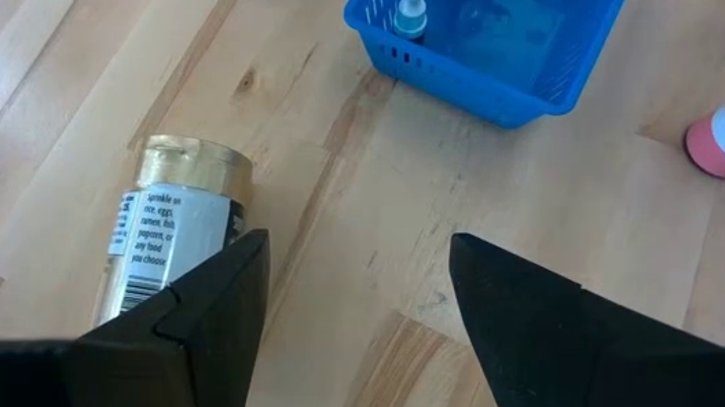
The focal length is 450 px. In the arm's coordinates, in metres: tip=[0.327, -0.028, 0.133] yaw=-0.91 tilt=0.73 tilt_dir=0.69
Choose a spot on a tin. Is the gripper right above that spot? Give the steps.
Tin: pixel (174, 230)
Spot straight below the gripper: (348, 302)
Error right in the picture ~ -0.075 m
Error up in the picture ~ 0.024 m
Picture right, in the arm's axes = (cos(yaw), sin(yaw)) = (cos(-0.91), sin(-0.91)) = (0.614, -0.790)
Picture up, in the arm's axes = (-sin(yaw), cos(yaw)) = (0.790, 0.614)
Move = error right * picture right + error up * picture up = -0.075 * (0.614, -0.790) + 0.024 * (0.790, 0.614) = (-0.027, 0.074) m
Target = tip + move = (0.327, -0.028) + (-0.027, 0.074) = (0.300, 0.046) m
Distance to move = sqrt((-0.027)**2 + 0.074**2) = 0.079 m
Lined up (within 0.02 m)? 0.079 >= 0.02, so no
